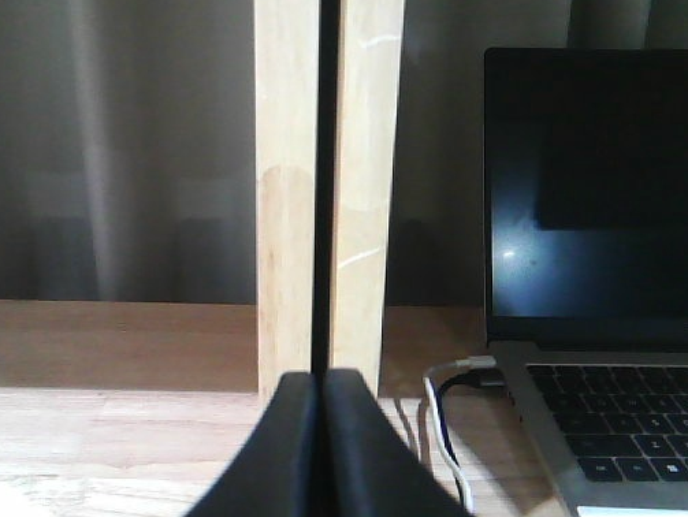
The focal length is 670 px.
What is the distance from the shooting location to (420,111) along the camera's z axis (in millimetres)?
537

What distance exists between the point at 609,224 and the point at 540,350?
0.322 ft

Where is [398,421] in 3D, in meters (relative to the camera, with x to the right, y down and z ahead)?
(0.032, 0.097, 0.404)

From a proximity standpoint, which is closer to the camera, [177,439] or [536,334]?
[177,439]

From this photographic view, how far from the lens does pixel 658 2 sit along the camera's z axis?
524 millimetres

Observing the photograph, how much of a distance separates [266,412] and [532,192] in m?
0.39

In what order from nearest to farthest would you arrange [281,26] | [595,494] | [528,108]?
1. [281,26]
2. [595,494]
3. [528,108]

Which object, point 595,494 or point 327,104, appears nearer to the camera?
point 327,104

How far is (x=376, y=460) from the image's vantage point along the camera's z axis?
9.3 centimetres

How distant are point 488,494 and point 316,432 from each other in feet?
0.93

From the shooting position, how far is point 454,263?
1.906 ft

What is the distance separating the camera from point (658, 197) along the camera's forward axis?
1.527ft

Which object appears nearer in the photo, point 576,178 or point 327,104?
point 327,104

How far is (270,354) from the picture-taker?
0.22 m

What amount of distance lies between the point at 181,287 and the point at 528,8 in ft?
1.18

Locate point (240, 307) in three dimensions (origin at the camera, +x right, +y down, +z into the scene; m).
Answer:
(-0.080, 0.037, 0.514)

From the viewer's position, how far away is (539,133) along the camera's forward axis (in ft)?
1.49

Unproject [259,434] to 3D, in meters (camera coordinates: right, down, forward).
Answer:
(-0.013, 0.026, 0.100)

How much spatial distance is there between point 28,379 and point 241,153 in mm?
243

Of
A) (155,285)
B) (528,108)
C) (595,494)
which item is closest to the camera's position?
(595,494)

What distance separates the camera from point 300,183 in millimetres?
209

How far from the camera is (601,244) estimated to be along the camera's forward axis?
18.47 inches

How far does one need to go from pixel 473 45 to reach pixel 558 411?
0.28 m
